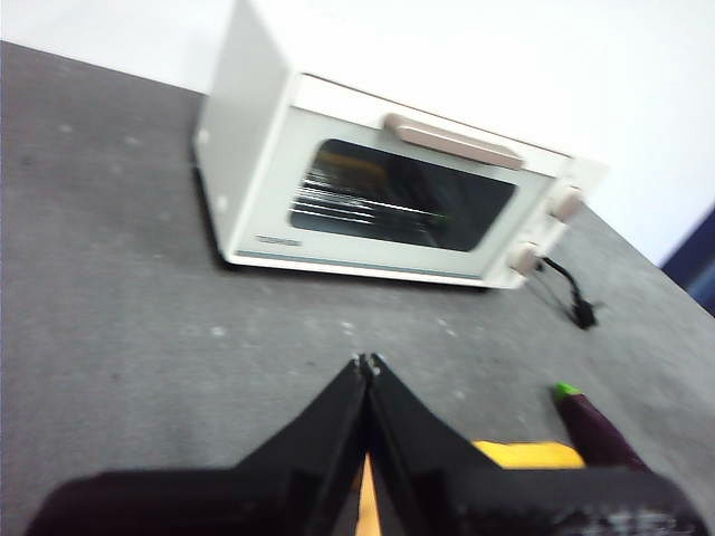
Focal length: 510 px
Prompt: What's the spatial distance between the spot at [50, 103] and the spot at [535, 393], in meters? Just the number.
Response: 0.610

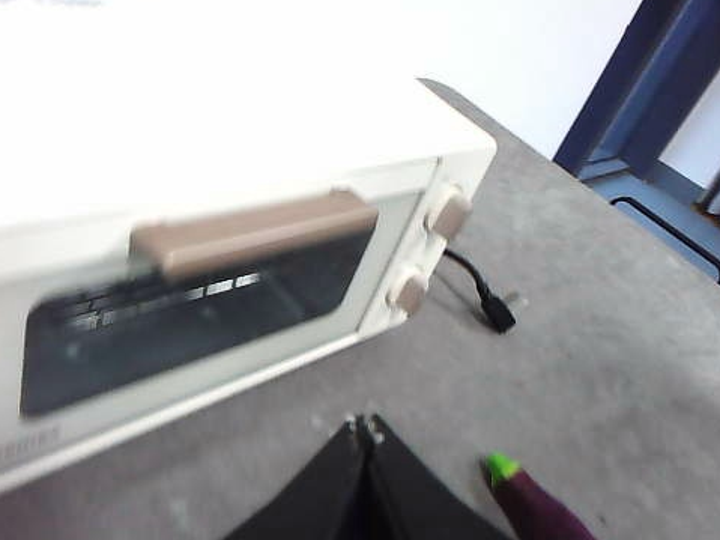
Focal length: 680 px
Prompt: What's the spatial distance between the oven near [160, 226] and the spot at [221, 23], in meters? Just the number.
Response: 0.231

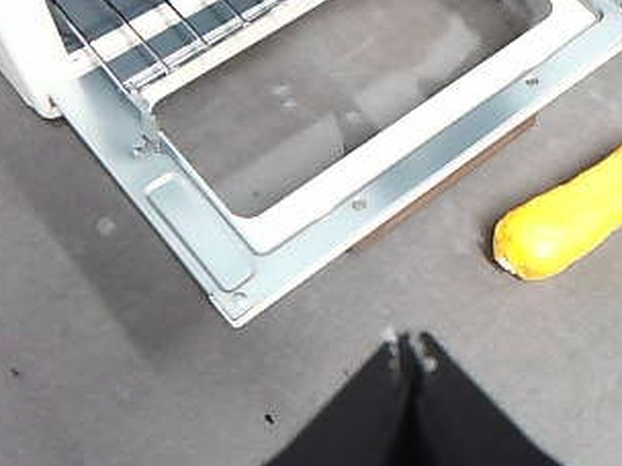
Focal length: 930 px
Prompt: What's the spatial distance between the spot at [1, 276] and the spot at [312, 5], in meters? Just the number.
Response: 0.223

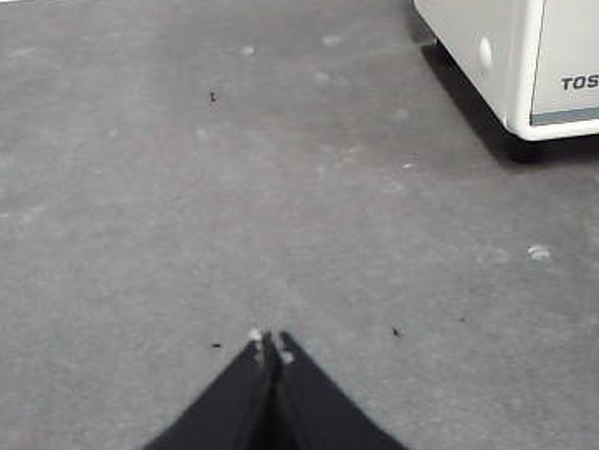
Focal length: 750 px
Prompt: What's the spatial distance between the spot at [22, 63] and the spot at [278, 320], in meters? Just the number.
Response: 0.378

